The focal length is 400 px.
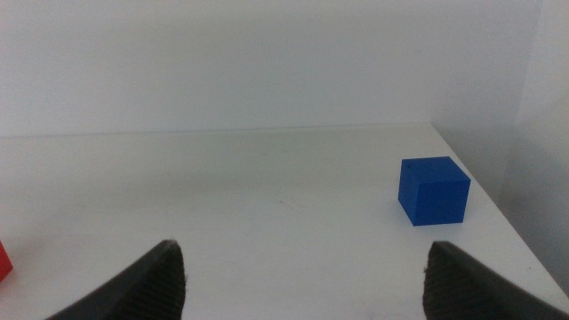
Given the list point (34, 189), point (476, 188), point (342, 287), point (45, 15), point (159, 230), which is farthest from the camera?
point (45, 15)

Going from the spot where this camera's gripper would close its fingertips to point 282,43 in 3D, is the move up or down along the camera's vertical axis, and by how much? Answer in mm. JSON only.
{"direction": "up", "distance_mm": 208}

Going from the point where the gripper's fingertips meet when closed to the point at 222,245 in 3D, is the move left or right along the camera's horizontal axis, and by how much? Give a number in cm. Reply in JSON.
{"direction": "left", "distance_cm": 6.2}

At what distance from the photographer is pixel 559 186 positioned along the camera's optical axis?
1.775 feet

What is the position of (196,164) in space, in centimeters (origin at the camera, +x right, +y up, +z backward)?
(-11.2, -0.4, -55.0)

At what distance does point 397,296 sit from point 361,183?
0.181 metres

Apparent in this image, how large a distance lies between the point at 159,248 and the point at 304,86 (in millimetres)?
539

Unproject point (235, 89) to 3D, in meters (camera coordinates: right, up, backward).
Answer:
(-0.068, 0.114, -0.630)

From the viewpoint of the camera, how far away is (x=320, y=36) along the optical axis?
23.23 inches

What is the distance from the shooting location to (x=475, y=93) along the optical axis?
62.5 cm

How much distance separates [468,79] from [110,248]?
1.791ft

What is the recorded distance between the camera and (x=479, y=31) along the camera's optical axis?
584 millimetres

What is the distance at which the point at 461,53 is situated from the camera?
0.598m

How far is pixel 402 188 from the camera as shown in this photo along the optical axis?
42.8 cm

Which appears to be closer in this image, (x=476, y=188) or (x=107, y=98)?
(x=476, y=188)

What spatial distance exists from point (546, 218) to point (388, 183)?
0.890 ft

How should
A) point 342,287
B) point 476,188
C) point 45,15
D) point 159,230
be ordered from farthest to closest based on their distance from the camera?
point 45,15 > point 476,188 > point 159,230 > point 342,287

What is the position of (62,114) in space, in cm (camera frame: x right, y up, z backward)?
(-35.2, 7.8, -65.9)

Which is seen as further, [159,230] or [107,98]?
[107,98]

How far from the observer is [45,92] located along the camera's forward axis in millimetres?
644

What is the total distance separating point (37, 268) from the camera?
14.72 inches

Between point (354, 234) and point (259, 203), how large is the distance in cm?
11.6

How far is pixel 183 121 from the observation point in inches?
25.89

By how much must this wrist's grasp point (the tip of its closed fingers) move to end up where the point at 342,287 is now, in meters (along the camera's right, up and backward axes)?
(0.045, -0.071, -0.213)

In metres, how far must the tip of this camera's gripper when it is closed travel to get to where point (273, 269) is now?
0.245

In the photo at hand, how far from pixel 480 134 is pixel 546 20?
0.614 feet

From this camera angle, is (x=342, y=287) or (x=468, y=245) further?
(x=468, y=245)
